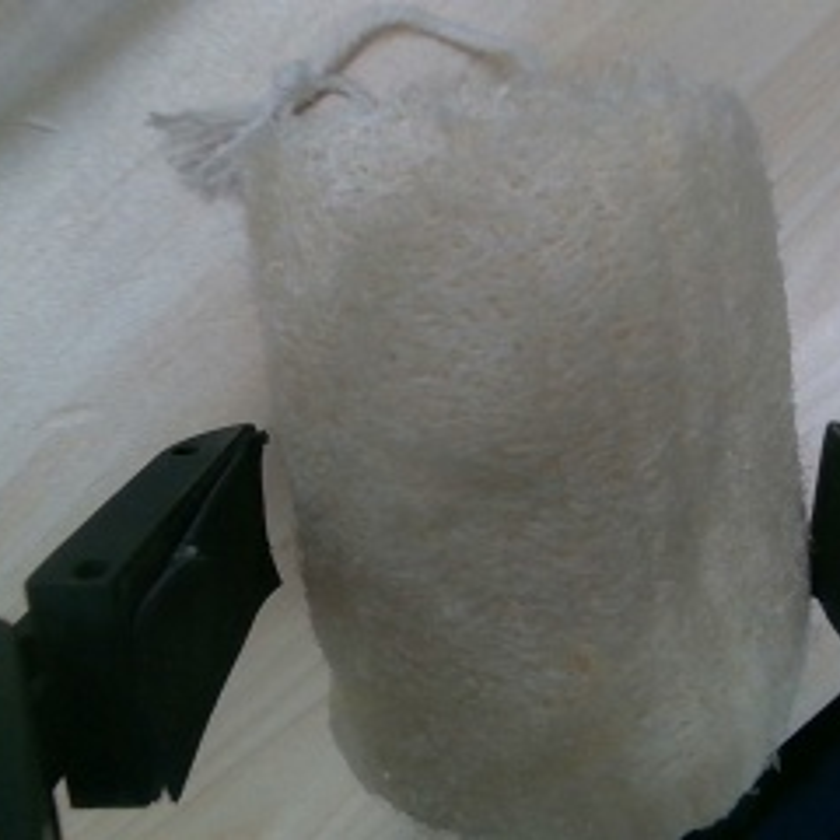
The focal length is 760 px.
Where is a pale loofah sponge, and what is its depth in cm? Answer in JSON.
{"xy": [512, 229], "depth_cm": 6.2}
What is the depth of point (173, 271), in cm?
11.8
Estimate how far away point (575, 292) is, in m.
0.06
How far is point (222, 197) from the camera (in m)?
0.12
